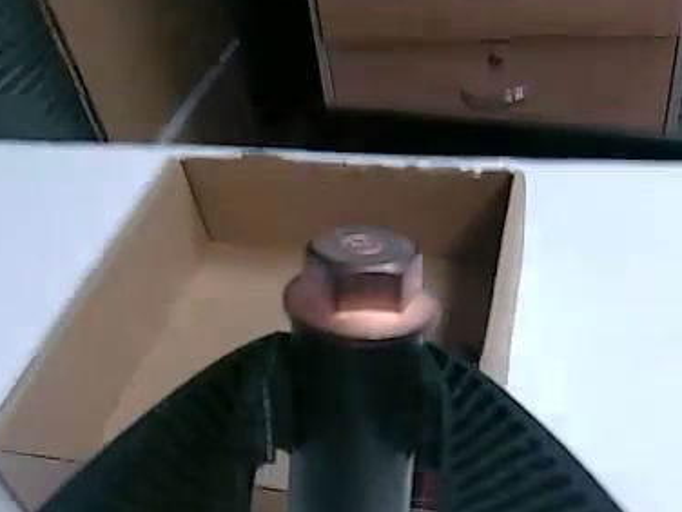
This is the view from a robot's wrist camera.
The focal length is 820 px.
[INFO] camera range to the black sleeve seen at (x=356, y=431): 0.121 meters
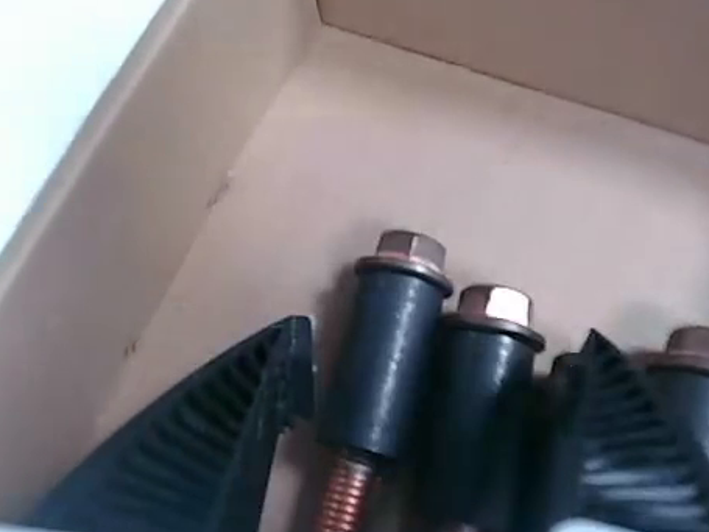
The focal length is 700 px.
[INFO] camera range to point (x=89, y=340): 0.142 meters
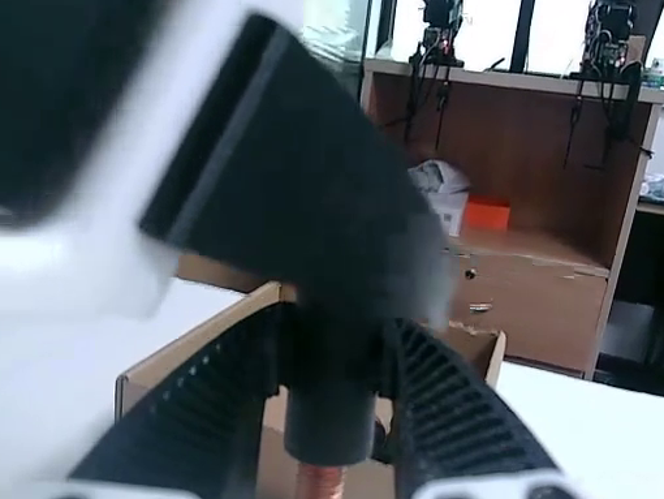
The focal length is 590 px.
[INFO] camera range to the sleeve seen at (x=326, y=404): 0.128 meters
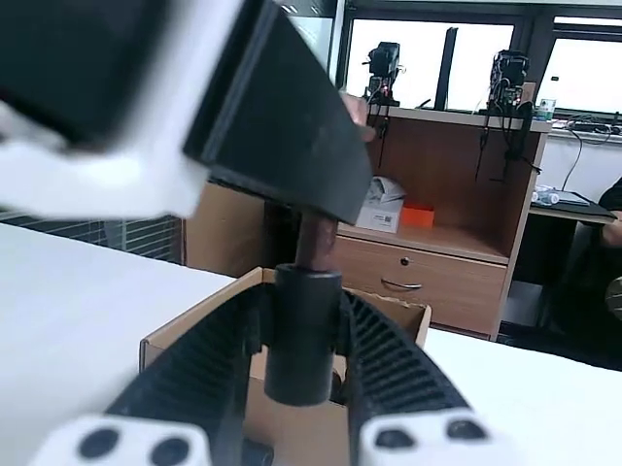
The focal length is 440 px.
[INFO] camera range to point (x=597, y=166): 1.663 meters
